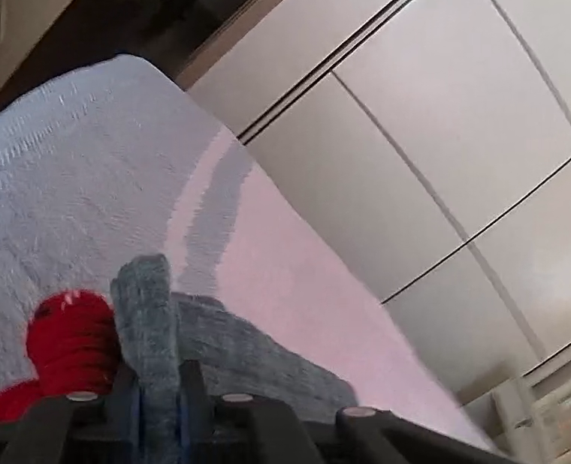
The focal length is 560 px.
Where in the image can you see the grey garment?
(249, 358)

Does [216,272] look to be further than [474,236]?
No

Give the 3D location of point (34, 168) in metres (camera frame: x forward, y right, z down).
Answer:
(0.536, -0.257, -0.067)

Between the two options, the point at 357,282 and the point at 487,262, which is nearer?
the point at 357,282

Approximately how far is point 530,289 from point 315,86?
1.203 metres

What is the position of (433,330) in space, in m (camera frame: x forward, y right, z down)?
(2.206, 0.609, 0.390)

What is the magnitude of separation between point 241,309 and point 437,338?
1662 mm

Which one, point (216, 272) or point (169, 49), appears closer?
point (216, 272)

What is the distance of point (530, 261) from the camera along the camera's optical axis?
82.16 inches

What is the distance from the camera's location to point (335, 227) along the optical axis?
1985 millimetres

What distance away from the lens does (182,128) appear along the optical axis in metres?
0.943

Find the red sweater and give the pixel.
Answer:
[72, 351]

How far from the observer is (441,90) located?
1779 mm

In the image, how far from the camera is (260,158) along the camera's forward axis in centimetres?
186.7

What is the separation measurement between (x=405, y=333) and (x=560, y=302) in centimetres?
70.7

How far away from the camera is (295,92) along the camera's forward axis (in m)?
1.781

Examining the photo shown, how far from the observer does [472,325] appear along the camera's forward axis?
220.0cm

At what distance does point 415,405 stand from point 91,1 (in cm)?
269.8

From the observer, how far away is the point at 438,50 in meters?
1.719
